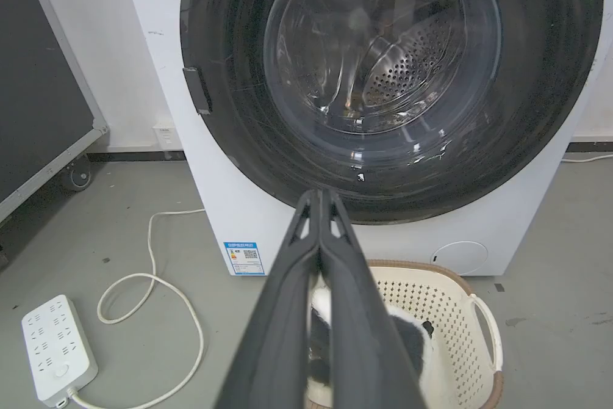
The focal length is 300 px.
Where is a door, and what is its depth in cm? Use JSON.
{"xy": [233, 123], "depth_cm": 41.7}
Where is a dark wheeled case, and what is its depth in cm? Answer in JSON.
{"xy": [8, 104], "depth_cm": 73.7}
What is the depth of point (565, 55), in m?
0.331
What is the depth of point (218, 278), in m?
0.707
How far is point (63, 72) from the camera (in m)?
0.901
